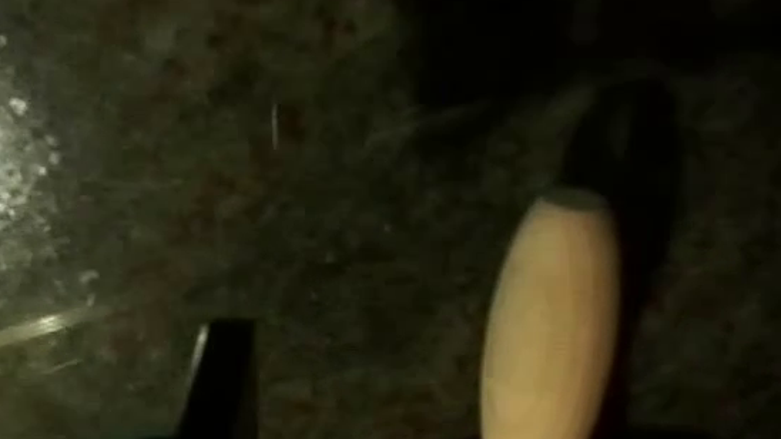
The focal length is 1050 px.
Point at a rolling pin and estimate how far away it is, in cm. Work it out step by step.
Location: (552, 325)
Endpoints: (481, 386), (600, 402)
Size in the image = sqrt((600 - 481)**2 + (402 - 386)**2) = 120 px
Actual size ~ 2.1 cm
Depth = focal length * actual size / size in the image = 1050 * 2.1 / 120 = 18.4 cm
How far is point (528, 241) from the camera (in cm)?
17.6
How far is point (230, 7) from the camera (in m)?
0.20
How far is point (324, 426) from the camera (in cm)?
23.7
